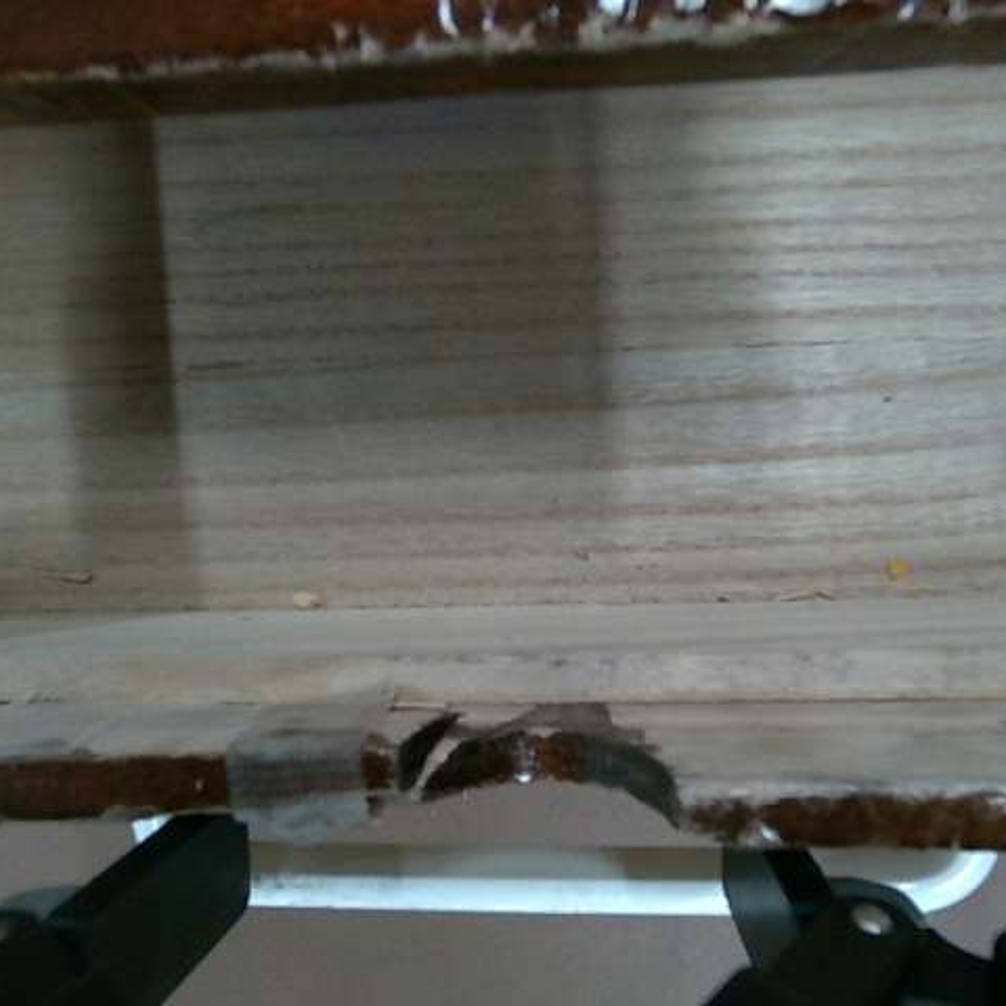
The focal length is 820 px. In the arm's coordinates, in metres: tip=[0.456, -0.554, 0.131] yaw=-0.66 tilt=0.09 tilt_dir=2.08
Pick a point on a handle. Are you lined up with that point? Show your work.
Handle: pixel (487, 879)
Spot straight below the gripper: (493, 792)
Error right in the image: about -0.002 m
Error up in the image: about -0.022 m
Image right, in the arm's axes = (cos(yaw), sin(yaw)) = (cos(-0.66), sin(-0.66)) = (0.790, -0.613)
Image up, in the arm's axes = (-sin(yaw), cos(yaw)) = (0.613, 0.790)
Move = error right * image right + error up * image up = -0.002 * (0.790, -0.613) + (-0.022) * (0.613, 0.790) = (-0.015, -0.016) m
Target = tip + move = (0.456, -0.554) + (-0.015, -0.016) = (0.441, -0.570) m
Distance to move = sqrt((-0.015)^2 + (-0.016)^2) = 0.022 m
Lined up (within 0.02 m)? 0.022 >= 0.02, so no
